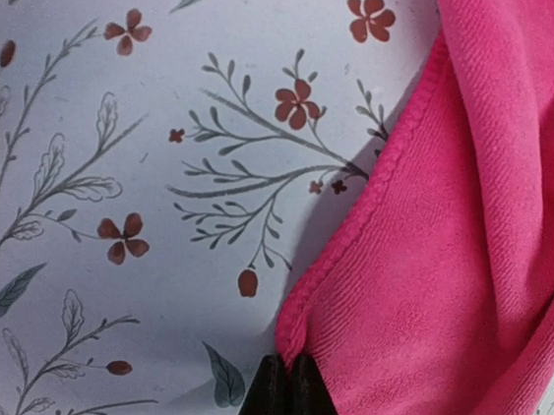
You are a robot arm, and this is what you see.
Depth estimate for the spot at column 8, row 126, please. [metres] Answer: Roughly 0.071 m.
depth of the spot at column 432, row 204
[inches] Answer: I'd estimate 3.6 in.
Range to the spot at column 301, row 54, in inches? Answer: Looks like 3.3 in.
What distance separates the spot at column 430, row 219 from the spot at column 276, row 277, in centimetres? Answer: approx 4.8 cm
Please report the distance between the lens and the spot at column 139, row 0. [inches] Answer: 2.9 in.
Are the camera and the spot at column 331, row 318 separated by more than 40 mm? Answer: Yes.
